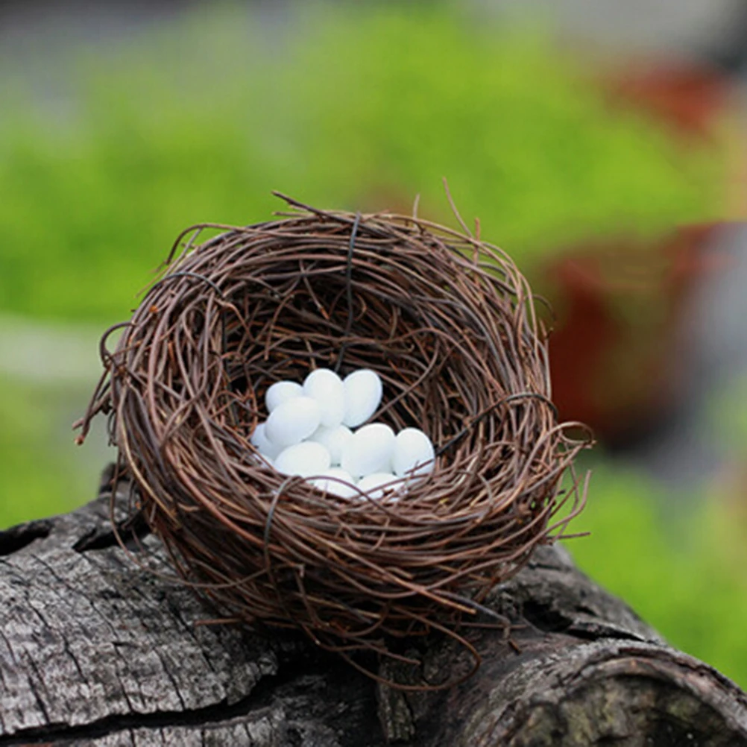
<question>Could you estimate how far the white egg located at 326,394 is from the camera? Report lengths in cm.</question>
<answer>Approx. 34.6 cm.</answer>
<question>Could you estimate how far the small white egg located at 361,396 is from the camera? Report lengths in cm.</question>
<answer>Approx. 35.0 cm.</answer>
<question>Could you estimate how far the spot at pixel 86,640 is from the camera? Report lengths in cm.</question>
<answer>Approx. 30.6 cm.</answer>
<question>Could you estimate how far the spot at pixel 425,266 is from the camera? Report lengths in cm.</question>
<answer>Approx. 34.6 cm.</answer>
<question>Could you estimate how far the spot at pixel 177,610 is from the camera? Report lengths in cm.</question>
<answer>Approx. 32.0 cm.</answer>
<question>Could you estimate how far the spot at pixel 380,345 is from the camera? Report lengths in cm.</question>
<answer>Approx. 35.5 cm.</answer>
